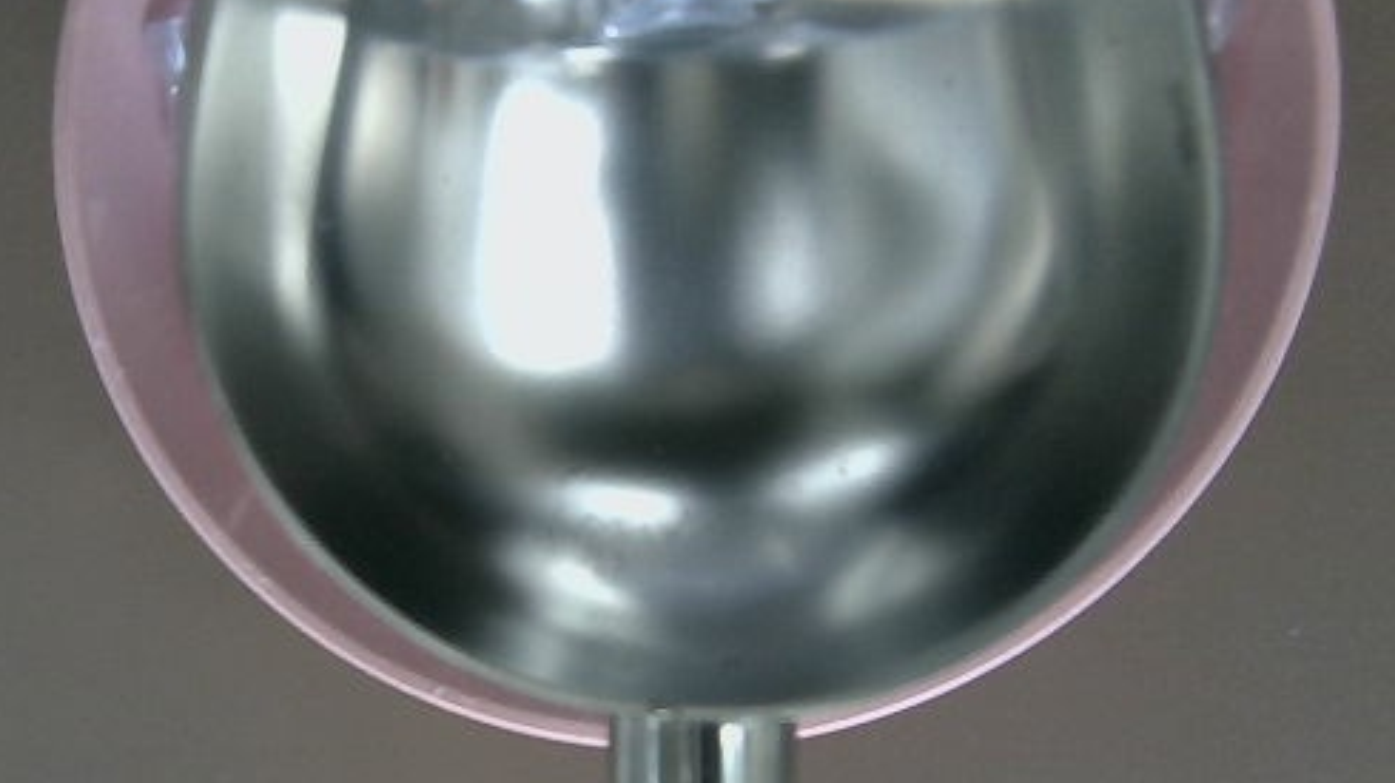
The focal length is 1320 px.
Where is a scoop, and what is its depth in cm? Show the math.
Position in the image: (704, 371)
Endpoints: (280, 512), (1128, 512)
Size in the image = 1128 − 280 = 848 px
Actual size ≈ 8.0 cm
Depth = focal length × actual size ÷ size in the image = 1320 × 8.0 ÷ 848 = 12.5 cm
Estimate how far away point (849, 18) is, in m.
0.137
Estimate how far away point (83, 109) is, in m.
0.212
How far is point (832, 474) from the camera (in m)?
0.129
